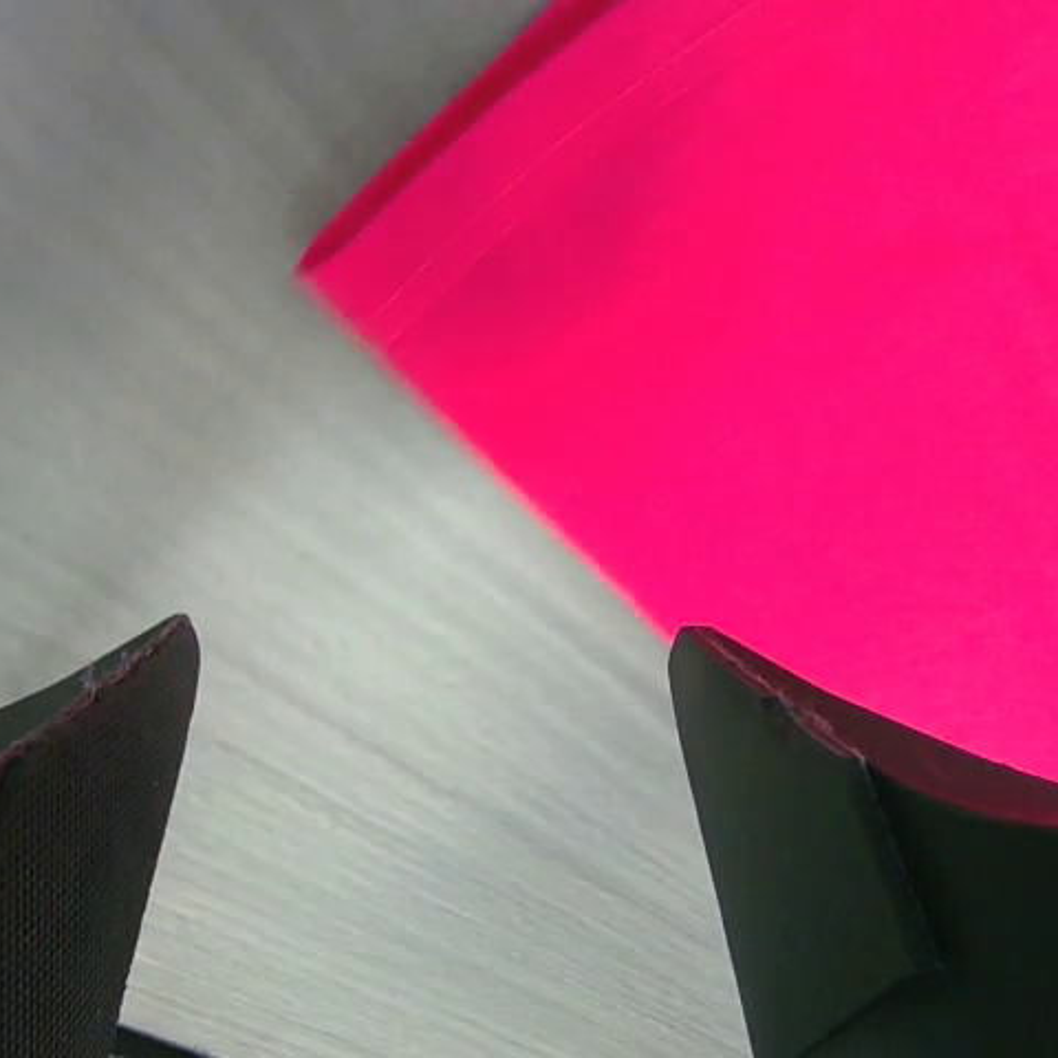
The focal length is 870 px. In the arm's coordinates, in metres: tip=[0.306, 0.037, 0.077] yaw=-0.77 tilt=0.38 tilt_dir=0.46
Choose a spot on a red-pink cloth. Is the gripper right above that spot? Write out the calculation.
Red-pink cloth: at (779, 285)
Where the gripper would land: (406, 471)
Error right in the picture ≈ 0.084 m
Error up in the picture ≈ 0.043 m
Picture right, in the arm's axes = (cos(yaw), sin(yaw)) = (cos(-0.77), sin(-0.77)) = (0.718, -0.696)
Picture up, in the arm's axes = (-sin(yaw), cos(yaw)) = (0.696, 0.718)
Move = error right · picture right + error up · picture up = 0.084 · (0.718, -0.696) + 0.043 · (0.696, 0.718) = (0.090, -0.028) m
Target = tip + move = (0.306, 0.037) + (0.090, -0.028) = (0.396, 0.009) m
Length of the move = √(0.090² + (-0.028)²) = 0.094 m
Lined up (within 0.02 m)? 0.094 ≥ 0.02, so no
